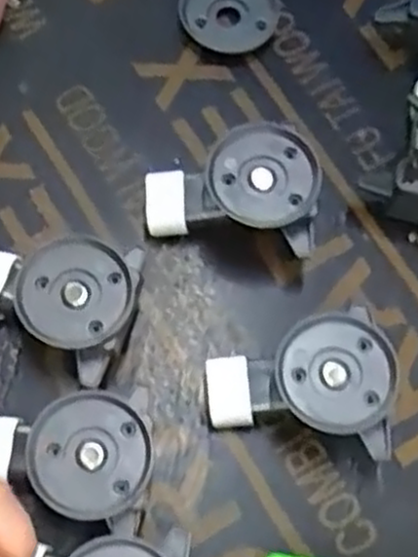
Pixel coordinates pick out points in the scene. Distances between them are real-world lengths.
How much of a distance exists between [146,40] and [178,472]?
0.190m

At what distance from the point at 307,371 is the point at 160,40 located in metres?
0.166

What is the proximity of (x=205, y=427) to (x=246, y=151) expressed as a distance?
4.22 inches

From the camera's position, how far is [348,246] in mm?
322

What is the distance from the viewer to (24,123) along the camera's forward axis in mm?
330

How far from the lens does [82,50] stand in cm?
35.1

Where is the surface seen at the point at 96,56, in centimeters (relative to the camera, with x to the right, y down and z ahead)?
(-5.0, -9.7, 34.9)

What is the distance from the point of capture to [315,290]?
31.0cm

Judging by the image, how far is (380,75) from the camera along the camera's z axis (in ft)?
1.159

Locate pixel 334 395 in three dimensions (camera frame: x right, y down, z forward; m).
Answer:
(0.044, 0.042, 0.269)

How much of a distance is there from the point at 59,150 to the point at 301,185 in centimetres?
10.4

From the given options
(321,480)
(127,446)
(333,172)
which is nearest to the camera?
(127,446)

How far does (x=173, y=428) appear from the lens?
286 mm

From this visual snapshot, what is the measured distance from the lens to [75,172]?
1.069ft

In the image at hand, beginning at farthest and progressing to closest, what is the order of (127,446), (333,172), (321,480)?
(333,172) → (321,480) → (127,446)

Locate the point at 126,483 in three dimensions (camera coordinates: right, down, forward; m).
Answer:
(-0.028, 0.069, 0.250)

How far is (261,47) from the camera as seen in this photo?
347 millimetres

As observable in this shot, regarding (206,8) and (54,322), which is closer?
(54,322)

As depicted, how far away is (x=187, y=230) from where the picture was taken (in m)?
0.309

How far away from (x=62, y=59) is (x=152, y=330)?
0.133 m

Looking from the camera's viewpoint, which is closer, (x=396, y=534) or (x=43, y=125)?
(x=396, y=534)

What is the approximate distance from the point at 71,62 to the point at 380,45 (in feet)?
0.449

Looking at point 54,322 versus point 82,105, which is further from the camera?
point 82,105
